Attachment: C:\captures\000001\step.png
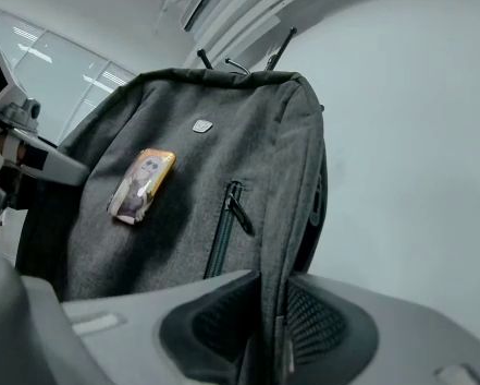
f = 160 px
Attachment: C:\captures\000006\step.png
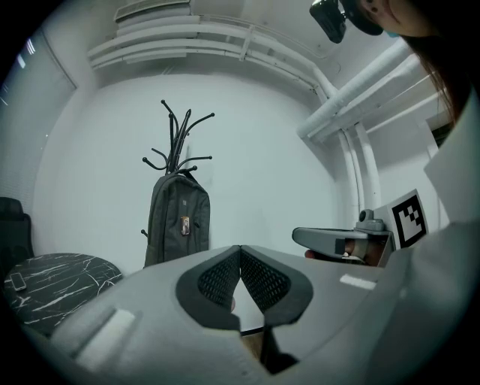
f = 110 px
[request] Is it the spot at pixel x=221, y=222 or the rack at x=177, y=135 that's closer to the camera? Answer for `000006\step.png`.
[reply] the rack at x=177, y=135
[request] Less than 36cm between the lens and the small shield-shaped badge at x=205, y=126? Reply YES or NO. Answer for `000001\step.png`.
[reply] YES
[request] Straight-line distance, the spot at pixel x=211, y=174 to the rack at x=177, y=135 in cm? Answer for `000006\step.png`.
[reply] 34cm
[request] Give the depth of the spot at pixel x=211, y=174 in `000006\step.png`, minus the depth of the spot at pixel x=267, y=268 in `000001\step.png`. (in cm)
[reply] 68cm
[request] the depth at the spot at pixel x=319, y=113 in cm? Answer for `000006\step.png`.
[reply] 83cm
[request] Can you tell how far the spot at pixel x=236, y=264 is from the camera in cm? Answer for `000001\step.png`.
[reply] 12cm
